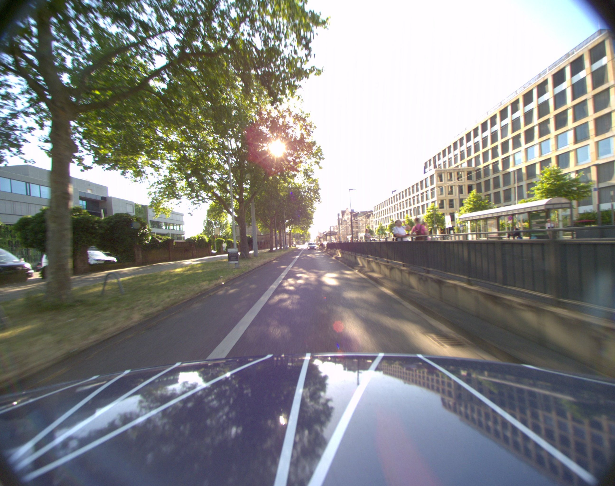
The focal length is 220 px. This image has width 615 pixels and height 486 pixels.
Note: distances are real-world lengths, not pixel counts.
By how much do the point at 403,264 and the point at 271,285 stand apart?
4868mm

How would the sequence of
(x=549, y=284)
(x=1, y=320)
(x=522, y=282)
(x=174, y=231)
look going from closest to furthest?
(x=549, y=284) < (x=522, y=282) < (x=1, y=320) < (x=174, y=231)

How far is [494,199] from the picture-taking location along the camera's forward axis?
53952 mm

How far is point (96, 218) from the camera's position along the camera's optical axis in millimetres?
15454

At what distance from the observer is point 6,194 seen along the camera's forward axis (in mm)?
35699

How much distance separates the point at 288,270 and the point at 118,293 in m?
7.74

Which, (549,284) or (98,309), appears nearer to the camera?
(549,284)

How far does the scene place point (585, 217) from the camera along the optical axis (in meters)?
32.3

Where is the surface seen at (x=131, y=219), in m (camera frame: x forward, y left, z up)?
(18.24, 15.00, 2.16)

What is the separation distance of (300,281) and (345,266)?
222 inches

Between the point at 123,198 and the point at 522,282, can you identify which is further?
the point at 123,198

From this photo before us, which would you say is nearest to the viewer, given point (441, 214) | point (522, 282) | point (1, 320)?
point (522, 282)

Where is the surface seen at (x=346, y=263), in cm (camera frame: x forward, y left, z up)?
(1485, -262, -121)

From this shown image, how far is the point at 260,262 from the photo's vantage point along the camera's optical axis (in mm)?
17082

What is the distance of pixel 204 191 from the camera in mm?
8992

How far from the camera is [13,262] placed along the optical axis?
43.9ft

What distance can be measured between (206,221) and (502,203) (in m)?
78.3

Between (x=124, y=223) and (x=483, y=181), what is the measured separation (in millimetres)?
73963

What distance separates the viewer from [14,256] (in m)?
13.8

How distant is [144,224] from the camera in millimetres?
19474

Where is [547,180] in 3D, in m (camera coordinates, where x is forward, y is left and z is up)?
(26.07, -28.80, 7.76)

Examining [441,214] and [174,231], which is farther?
[174,231]

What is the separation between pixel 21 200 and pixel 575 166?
96270 mm
